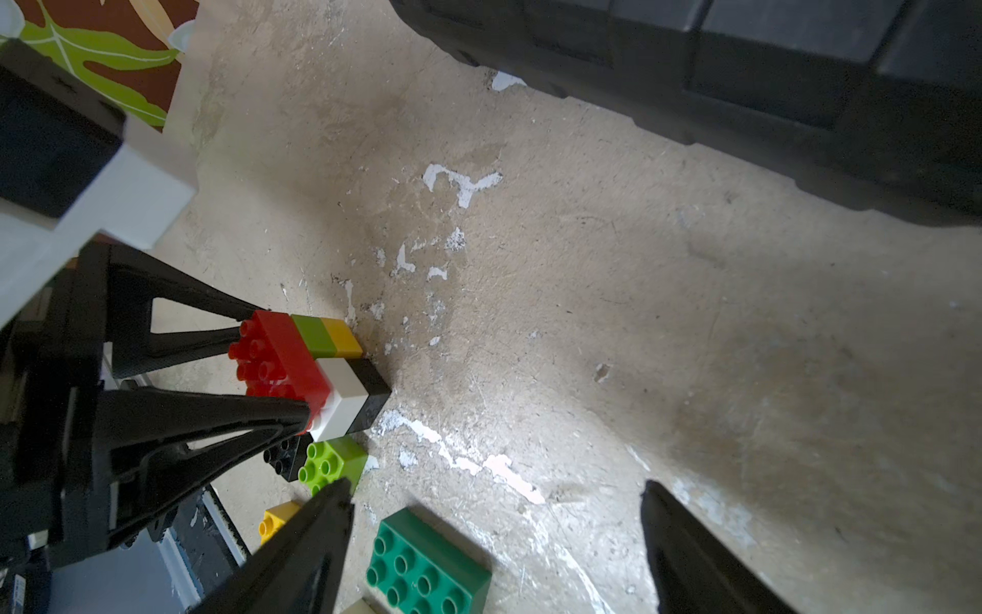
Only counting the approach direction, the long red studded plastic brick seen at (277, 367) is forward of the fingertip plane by 8.6 cm.
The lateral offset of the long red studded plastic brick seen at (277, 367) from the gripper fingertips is 11.3 cm to the left.
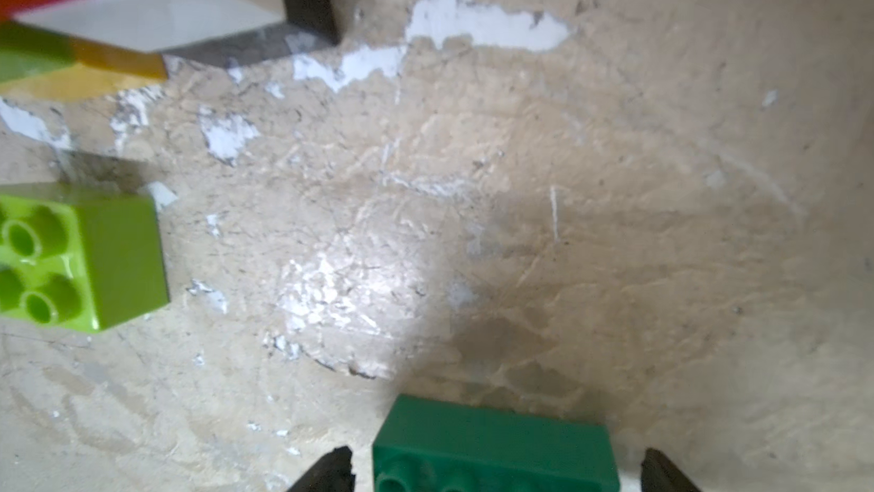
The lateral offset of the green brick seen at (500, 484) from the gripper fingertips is 0.2 cm to the right.
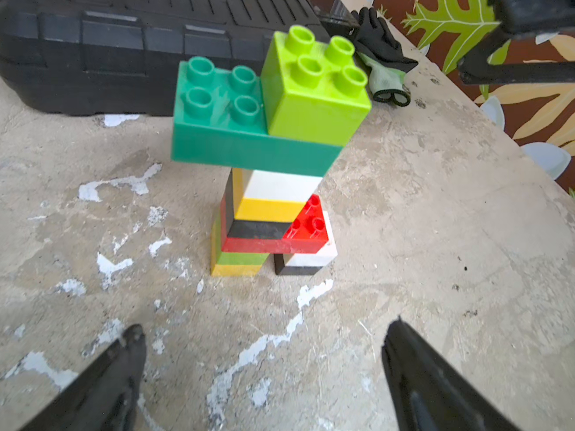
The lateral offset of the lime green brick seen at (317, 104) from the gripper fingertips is 1.5 cm to the right.
